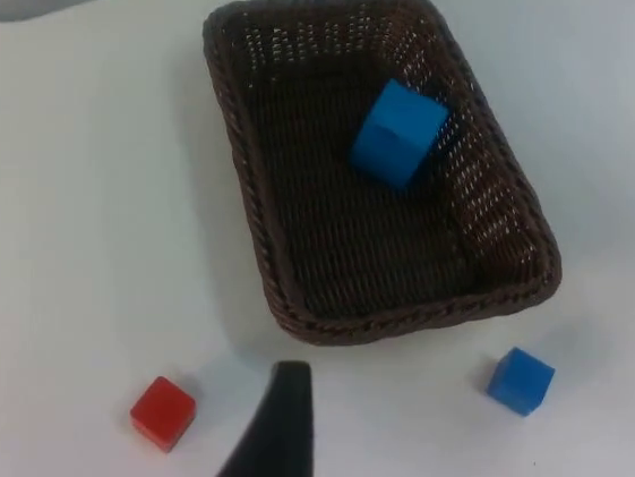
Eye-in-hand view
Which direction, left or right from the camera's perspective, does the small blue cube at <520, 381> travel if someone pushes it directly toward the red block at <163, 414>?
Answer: left
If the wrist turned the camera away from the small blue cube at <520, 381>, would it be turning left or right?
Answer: left
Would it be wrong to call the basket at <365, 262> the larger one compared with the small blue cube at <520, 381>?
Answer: no
